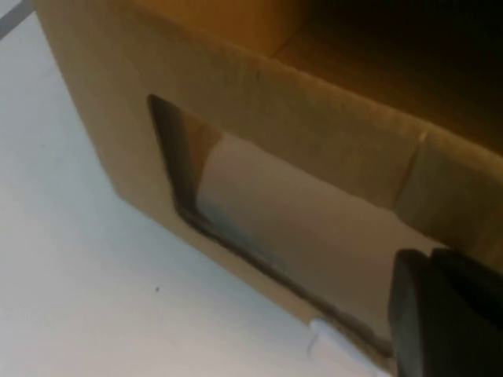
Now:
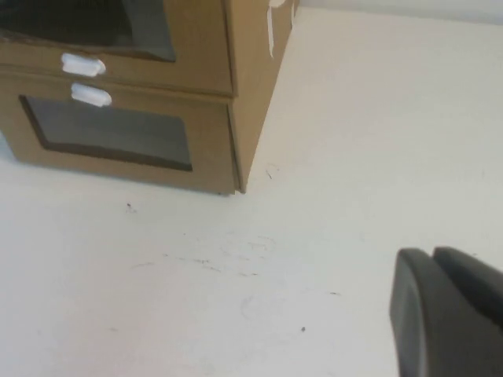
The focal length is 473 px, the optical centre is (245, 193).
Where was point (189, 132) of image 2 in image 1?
out of view
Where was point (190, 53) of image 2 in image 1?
out of view
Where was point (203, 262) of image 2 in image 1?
out of view
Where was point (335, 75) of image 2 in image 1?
out of view
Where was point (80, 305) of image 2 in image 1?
out of view
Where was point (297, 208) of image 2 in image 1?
out of view
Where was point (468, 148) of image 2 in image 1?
out of view
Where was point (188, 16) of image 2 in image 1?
out of view
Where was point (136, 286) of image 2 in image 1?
out of view
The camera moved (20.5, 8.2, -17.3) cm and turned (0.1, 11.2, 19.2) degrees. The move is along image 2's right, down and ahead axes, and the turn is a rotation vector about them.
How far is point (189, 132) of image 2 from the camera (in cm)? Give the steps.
Match in image 1: out of view, so can't triangulate
Depth ≈ 48.6 cm
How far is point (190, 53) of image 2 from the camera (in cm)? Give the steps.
Match in image 1: out of view, so can't triangulate
Depth ≈ 40.8 cm
